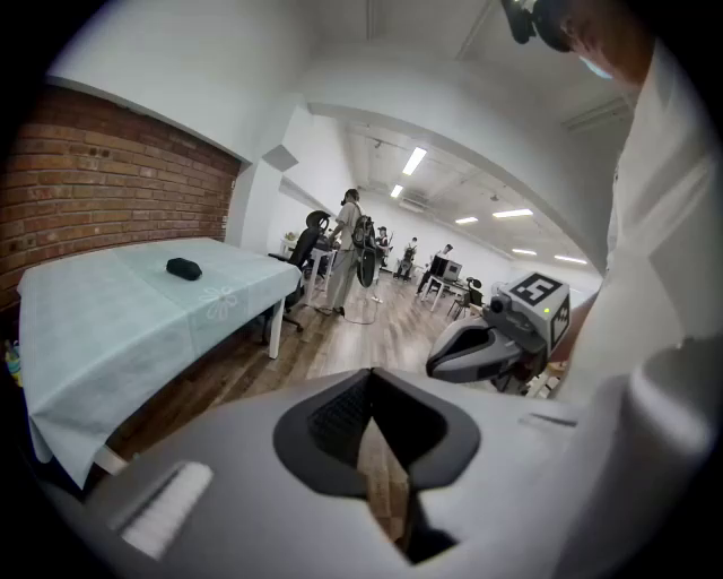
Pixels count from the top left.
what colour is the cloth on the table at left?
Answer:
pale blue-green
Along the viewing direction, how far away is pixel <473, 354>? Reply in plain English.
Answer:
0.15 metres from the camera.
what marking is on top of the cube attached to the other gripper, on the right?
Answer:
a black and white square fiducial-style marker
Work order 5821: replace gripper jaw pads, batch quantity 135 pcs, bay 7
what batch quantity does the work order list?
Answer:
135 pcs
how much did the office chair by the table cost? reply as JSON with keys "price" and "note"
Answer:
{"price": null, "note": "can't tell the price from a photo"}
